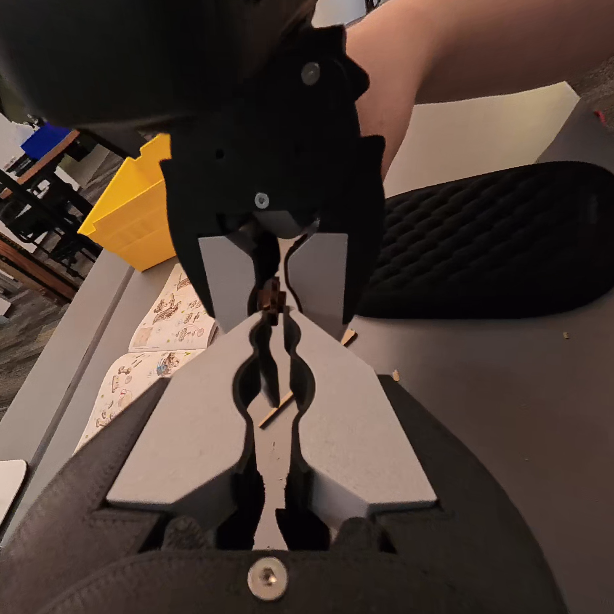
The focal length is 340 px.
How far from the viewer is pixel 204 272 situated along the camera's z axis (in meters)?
0.158

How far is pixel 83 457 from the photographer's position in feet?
0.216

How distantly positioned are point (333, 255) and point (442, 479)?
0.318 feet

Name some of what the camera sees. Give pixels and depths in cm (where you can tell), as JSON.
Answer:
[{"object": "thin wooden stick", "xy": [275, 413]}, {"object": "yellow bin", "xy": [133, 218], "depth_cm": 45.4}]

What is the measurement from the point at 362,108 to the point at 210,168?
3.27 inches

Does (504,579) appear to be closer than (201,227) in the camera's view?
Yes

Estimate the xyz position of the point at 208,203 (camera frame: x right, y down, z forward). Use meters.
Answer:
(-0.042, -0.042, 0.141)

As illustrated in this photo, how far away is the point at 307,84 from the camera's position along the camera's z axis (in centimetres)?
12.1

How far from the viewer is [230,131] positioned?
13.0 cm

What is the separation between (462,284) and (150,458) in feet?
0.709

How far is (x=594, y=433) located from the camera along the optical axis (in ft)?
0.554

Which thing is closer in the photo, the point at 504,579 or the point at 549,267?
the point at 504,579

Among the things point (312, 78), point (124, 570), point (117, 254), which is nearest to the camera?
point (124, 570)

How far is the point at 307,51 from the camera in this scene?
118 millimetres

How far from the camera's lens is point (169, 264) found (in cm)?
51.1

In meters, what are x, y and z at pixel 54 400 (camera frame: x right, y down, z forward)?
(-0.350, 0.128, 0.427)

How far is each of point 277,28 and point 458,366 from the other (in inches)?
7.76

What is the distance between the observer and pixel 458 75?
9.05 inches
